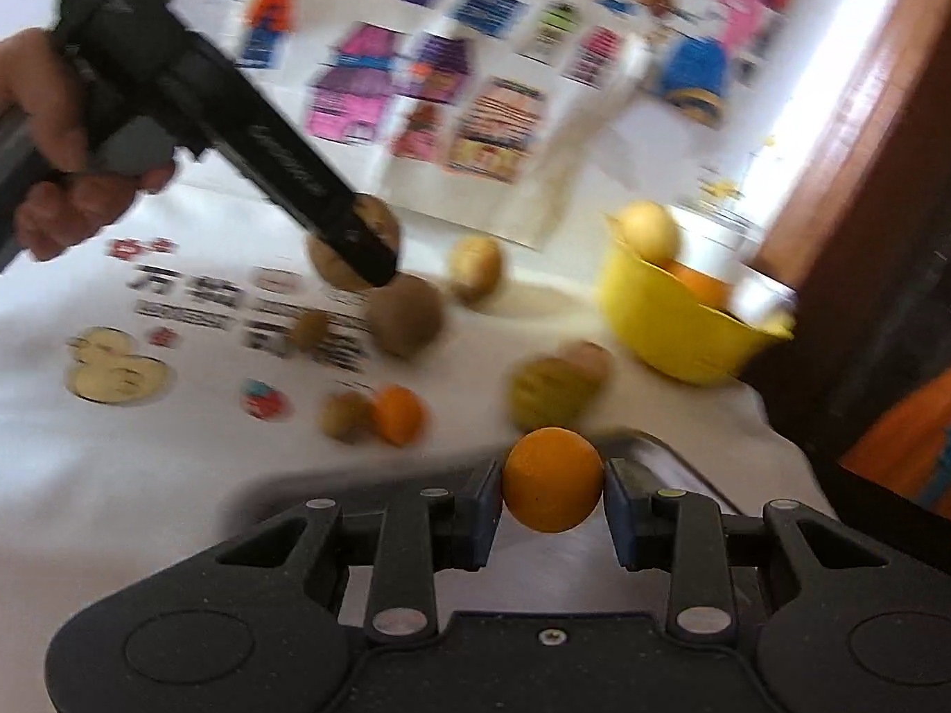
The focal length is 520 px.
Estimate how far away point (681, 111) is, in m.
0.51
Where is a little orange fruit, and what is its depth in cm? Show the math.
Location: (552, 477)
Endpoints: (552, 427), (552, 532)
Span in the image = 532 - 427 = 105 px
Actual span ≈ 2.9 cm
Distance = focal length · actual span / span in the image = 520 · 2.9 / 105 = 14.4 cm
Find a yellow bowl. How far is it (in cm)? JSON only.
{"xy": [687, 340], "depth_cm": 44.4}
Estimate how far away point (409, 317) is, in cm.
31.5
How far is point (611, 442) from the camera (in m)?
0.35
